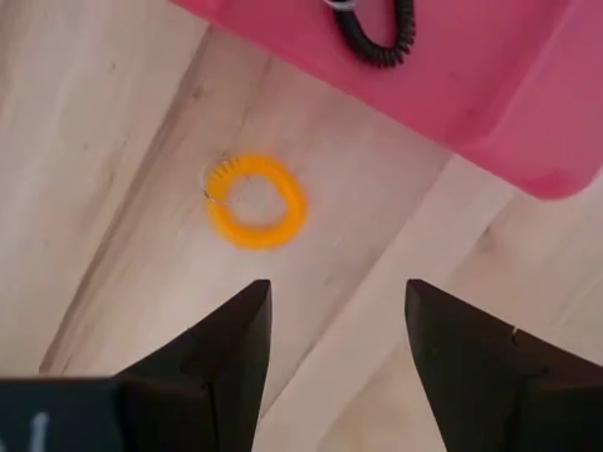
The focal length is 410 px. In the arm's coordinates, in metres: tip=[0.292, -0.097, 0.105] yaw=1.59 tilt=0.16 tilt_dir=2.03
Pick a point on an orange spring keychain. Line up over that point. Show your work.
Orange spring keychain: pixel (251, 236)
Where the gripper would land: (293, 207)
Error right in the image ≈ -0.022 m
Error up in the image ≈ -0.017 m
Image right, in the arm's axes = (cos(yaw), sin(yaw)) = (cos(1.59), sin(1.59)) = (-0.019, 1.000)
Image up, in the arm's axes = (-sin(yaw), cos(yaw)) = (-1.000, -0.019)
Move = error right × image right + error up × image up = -0.022 × (-0.019, 1.000) + (-0.017) × (-1.000, -0.019) = (0.017, -0.022) m
New position = tip + move = (0.292, -0.097) + (0.017, -0.022) = (0.309, -0.119) m
Distance to move = √(0.017² + (-0.022)²) = 0.028 m
Lined up already (within 0.02 m)? 0.028 ≥ 0.02, so no
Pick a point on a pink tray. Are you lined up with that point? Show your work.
Pink tray: pixel (524, 83)
Where the gripper would land: (293, 207)
Error right in the image ≈ 0.121 m
Error up in the image ≈ 0.064 m
Image right, in the arm's axes = (cos(yaw), sin(yaw)) = (cos(1.59), sin(1.59)) = (-0.019, 1.000)
Image up, in the arm's axes = (-sin(yaw), cos(yaw)) = (-1.000, -0.019)
Move = error right × image right + error up × image up = 0.121 × (-0.019, 1.000) + 0.064 × (-1.000, -0.019) = (-0.066, 0.120) m
New position = tip + move = (0.292, -0.097) + (-0.066, 0.120) = (0.226, 0.023) m
Distance to move = √((-0.066)² + 0.120²) = 0.137 m
Lined up (within 0.02 m)? 0.137 ≥ 0.02, so no
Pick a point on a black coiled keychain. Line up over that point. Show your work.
Black coiled keychain: pixel (385, 57)
Where the gripper would land: (293, 207)
Error right in the image ≈ 0.043 m
Error up in the image ≈ 0.074 m
Image right, in the arm's axes = (cos(yaw), sin(yaw)) = (cos(1.59), sin(1.59)) = (-0.019, 1.000)
Image up, in the arm's axes = (-sin(yaw), cos(yaw)) = (-1.000, -0.019)
Move = error right × image right + error up × image up = 0.043 × (-0.019, 1.000) + 0.074 × (-1.000, -0.019) = (-0.075, 0.042) m
New position = tip + move = (0.292, -0.097) + (-0.075, 0.042) = (0.217, -0.055) m
Distance to move = √((-0.075)² + 0.042²) = 0.086 m
Lined up already (within 0.02 m)? 0.086 ≥ 0.02, so no
